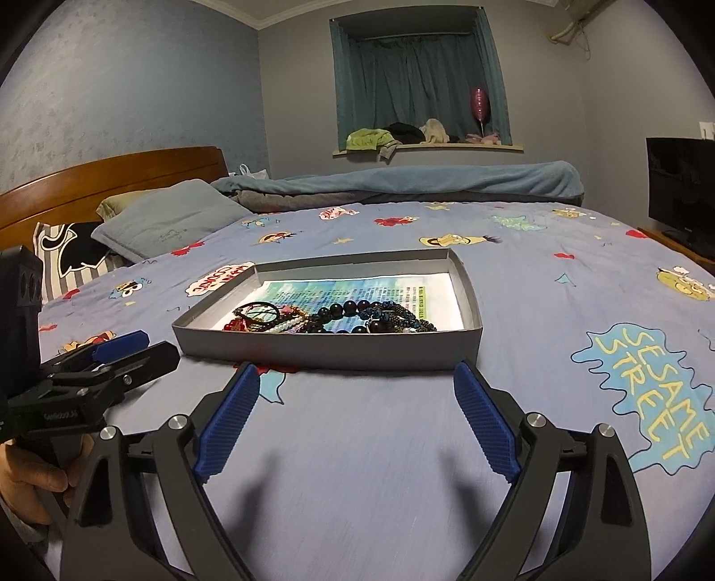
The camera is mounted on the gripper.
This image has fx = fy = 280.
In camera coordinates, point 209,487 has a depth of 0.108 meters.
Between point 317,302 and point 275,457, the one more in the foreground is point 275,457.
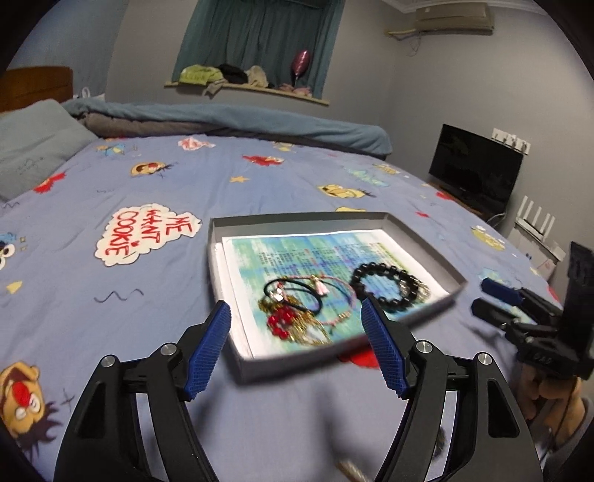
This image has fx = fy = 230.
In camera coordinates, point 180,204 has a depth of 0.348 meters.
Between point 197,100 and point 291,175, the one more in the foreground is point 291,175.
